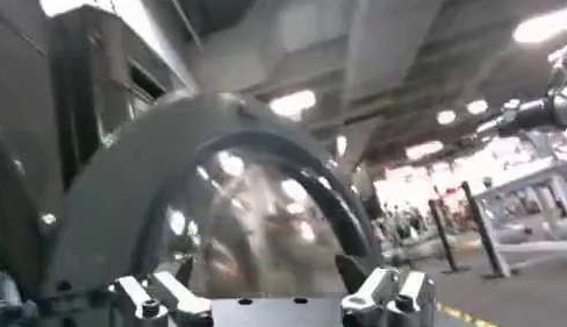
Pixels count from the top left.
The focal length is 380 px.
Q: Let me know the depth of the point at (502, 130). I need it in feet.
A: 2.7 ft
Q: Tell me if the point at (358, 32) is nearer to the camera than 10 ft. Yes or no?
A: No
Q: At what distance from the camera does the point at (173, 28) appear, in feet?
A: 17.2 ft
Q: Estimate how far from the lens the point at (360, 34) is. I need it in feet.
A: 17.8 ft
